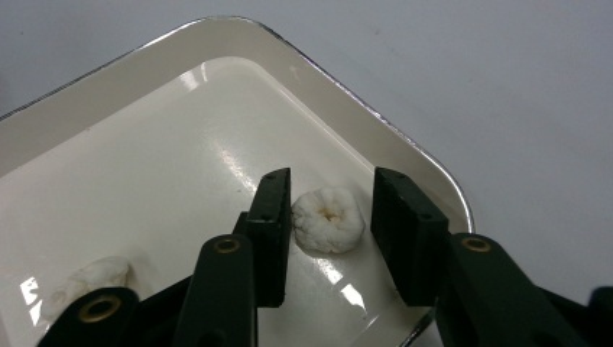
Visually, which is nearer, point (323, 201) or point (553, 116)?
point (323, 201)

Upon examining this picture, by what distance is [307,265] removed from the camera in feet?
0.34

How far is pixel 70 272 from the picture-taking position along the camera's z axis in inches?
4.20

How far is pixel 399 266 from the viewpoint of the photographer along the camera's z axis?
76 mm

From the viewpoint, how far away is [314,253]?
10.7 centimetres

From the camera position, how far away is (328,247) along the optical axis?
0.332 ft

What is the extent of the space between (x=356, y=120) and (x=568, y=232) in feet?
0.28

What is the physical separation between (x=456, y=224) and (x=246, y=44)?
0.12 m

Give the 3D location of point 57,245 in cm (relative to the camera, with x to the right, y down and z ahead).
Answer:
(-8.9, 2.6, 11.2)

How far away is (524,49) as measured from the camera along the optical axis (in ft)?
0.51

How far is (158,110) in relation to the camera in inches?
5.56

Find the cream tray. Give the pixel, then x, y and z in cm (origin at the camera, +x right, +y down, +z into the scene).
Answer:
[130, 93], at (-7.9, -3.6, 14.0)

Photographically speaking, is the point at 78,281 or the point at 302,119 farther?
the point at 302,119

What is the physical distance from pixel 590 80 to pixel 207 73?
0.586 feet

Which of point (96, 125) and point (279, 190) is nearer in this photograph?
point (279, 190)

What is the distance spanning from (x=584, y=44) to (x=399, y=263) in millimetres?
164

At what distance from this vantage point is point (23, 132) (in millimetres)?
123

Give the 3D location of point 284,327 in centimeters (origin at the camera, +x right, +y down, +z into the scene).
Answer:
(-0.7, 4.7, 9.6)
